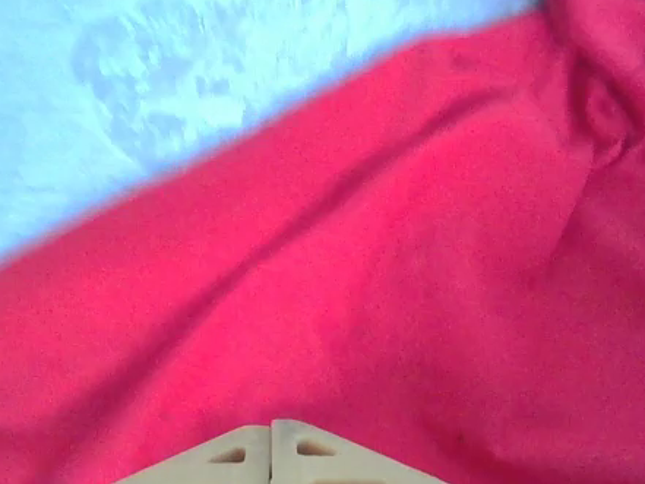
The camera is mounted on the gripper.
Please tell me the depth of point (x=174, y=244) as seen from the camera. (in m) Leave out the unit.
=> 0.195
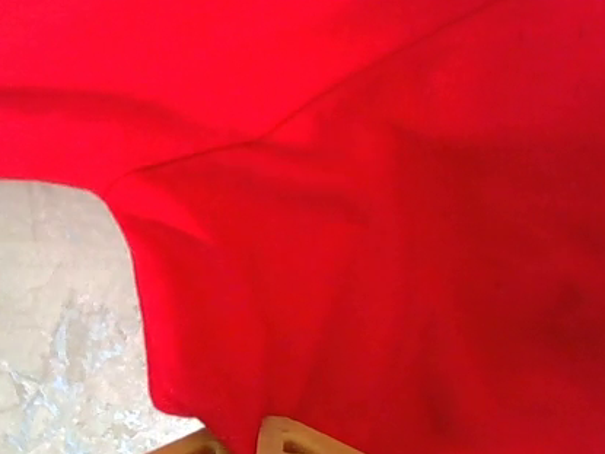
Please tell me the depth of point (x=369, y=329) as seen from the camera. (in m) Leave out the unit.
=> 0.153
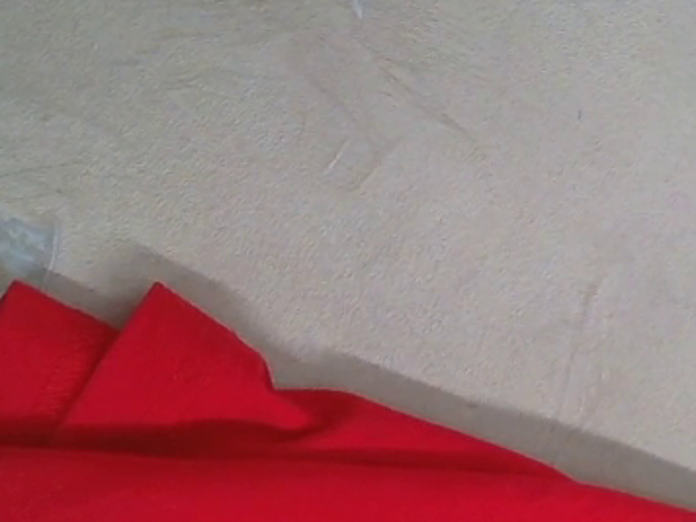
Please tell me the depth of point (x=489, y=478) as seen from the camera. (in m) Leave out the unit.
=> 0.198
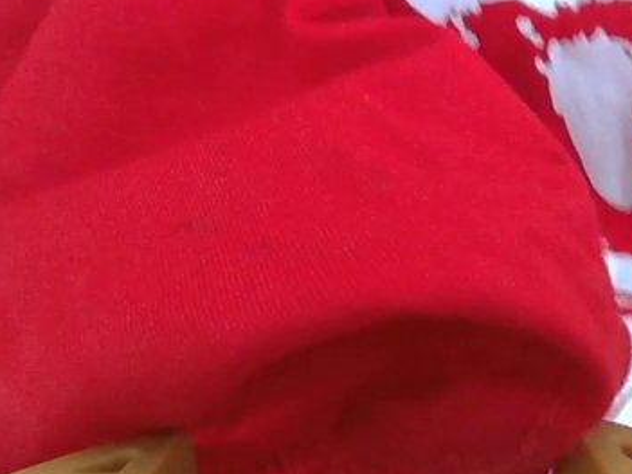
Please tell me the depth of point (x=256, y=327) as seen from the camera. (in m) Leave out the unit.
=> 0.081
